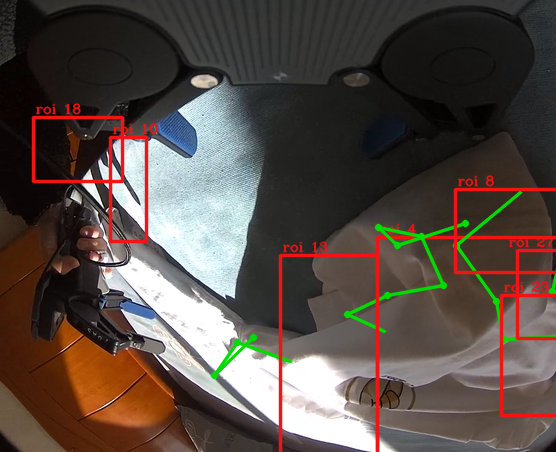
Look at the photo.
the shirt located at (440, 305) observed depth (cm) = 8
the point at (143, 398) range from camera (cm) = 68
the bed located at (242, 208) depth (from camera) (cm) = 21
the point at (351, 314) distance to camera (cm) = 17
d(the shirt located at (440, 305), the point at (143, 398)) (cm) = 102
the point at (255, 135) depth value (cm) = 18
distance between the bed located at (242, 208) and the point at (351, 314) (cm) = 12
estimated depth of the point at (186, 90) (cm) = 6
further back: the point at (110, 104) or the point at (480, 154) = point at (480, 154)
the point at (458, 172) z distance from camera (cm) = 10
